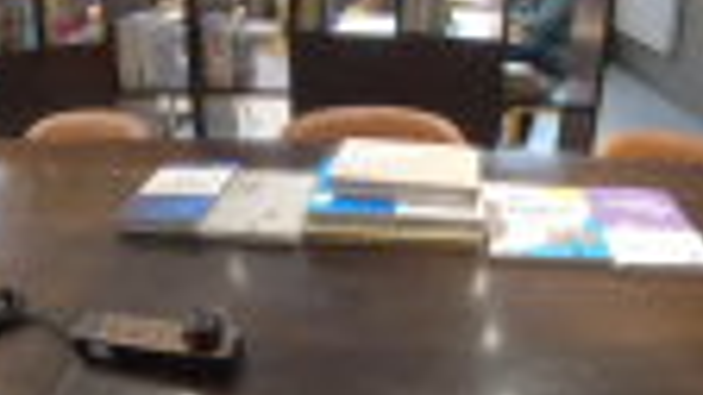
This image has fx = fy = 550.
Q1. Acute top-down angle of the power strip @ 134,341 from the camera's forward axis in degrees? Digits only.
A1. 84

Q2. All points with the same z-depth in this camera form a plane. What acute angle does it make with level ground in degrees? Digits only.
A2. 63

